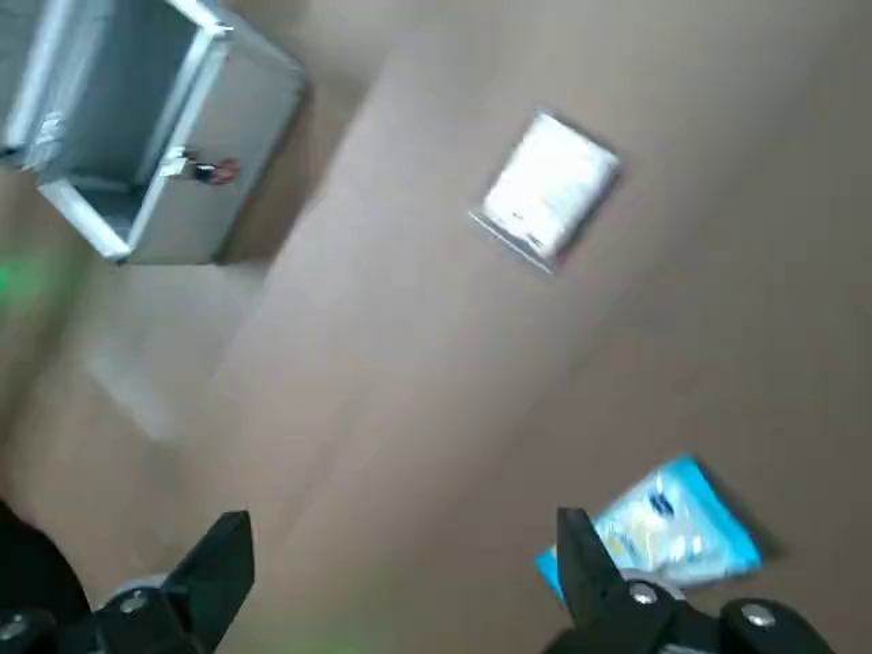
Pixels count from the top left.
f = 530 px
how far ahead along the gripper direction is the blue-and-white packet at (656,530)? 11 in.
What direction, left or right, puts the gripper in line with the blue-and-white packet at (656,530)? Right.
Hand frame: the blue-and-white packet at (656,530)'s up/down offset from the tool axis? 6 in down.
